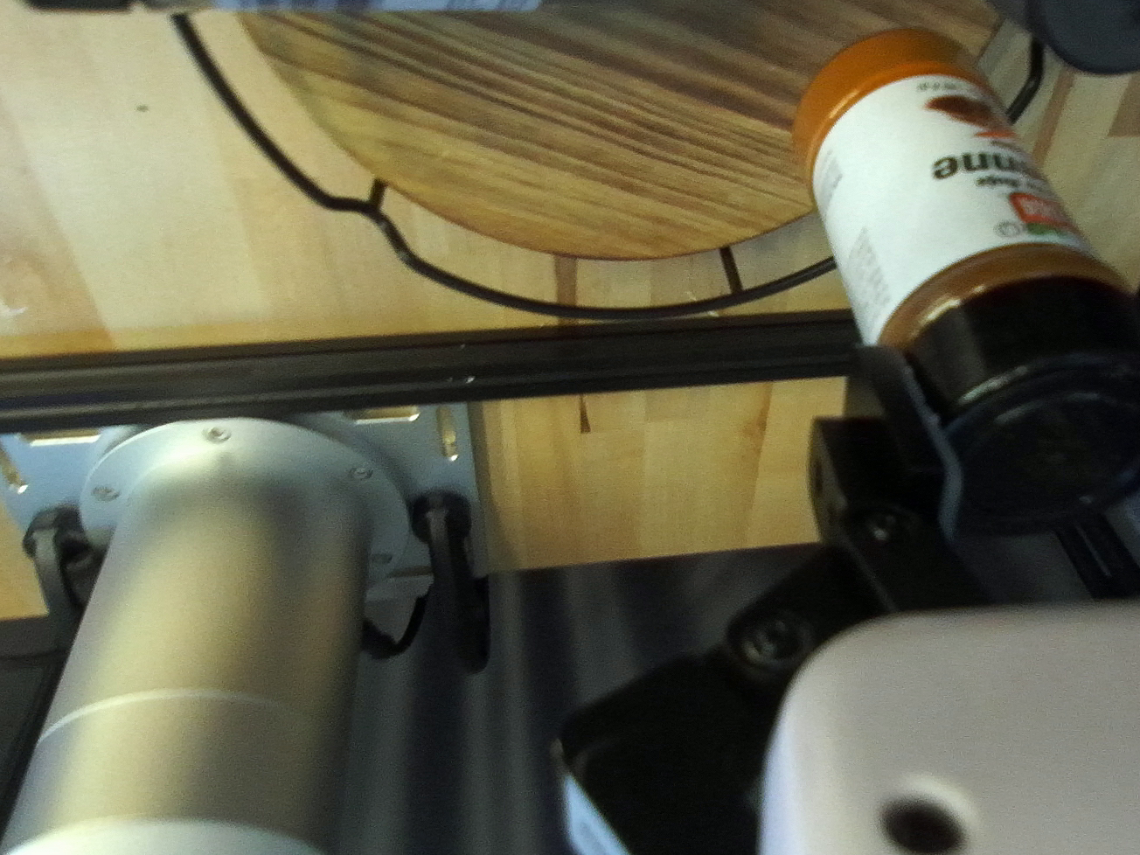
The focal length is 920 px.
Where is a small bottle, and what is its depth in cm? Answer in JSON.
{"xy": [985, 291], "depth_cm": 14.4}
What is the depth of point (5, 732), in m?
0.794
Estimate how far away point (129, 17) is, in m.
0.264
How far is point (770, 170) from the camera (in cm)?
29.7
